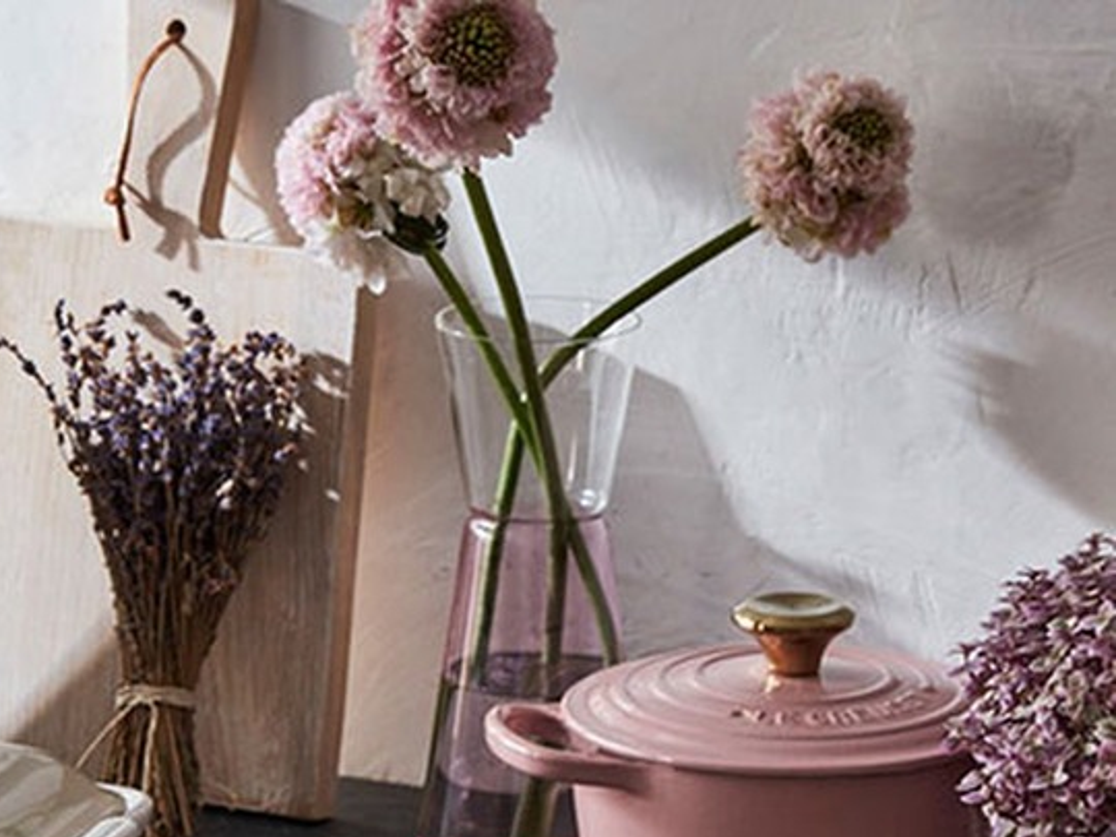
measured distance the dried lavender bundle at pixel <170, 511> to the small cocotte lid at pixel <773, 701> (m) = 0.4
depth at the small cocotte lid at pixel <773, 701> (m) = 2.2
